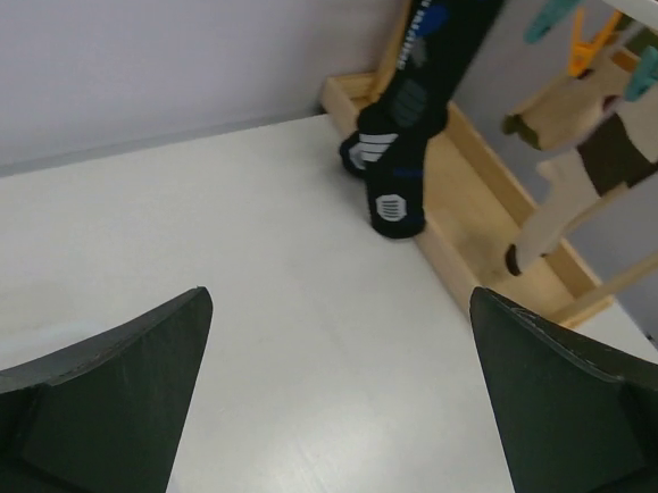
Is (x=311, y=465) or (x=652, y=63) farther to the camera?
(x=311, y=465)

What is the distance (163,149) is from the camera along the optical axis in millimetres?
672

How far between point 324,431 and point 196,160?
0.427 meters

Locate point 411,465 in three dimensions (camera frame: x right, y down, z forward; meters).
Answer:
(0.099, 0.261, 0.526)

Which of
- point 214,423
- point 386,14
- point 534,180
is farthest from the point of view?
point 534,180

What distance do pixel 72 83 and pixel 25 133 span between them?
0.311 ft

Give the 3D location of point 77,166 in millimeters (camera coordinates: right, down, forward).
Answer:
(-343, -109, 616)

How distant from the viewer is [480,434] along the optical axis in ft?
1.867

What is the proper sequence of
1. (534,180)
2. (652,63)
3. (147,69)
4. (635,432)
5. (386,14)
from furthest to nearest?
(534,180) > (386,14) > (147,69) > (652,63) > (635,432)

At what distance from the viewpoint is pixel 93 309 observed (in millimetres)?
521

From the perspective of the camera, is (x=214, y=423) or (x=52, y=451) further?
(x=214, y=423)

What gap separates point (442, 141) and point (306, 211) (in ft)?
1.142

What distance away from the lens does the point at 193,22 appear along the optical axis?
577 millimetres

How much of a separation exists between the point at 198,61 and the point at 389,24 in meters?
0.341

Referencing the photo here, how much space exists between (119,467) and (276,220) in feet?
1.883

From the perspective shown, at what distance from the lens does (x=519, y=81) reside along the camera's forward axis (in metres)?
0.886

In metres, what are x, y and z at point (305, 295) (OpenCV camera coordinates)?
(-0.032, 0.067, 0.607)

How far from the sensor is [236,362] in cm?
53.4

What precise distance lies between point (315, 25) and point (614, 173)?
471 millimetres

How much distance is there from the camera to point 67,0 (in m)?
0.484

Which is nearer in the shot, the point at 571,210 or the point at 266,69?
the point at 571,210

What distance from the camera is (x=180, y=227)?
60.9 centimetres

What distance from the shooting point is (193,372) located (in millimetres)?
136
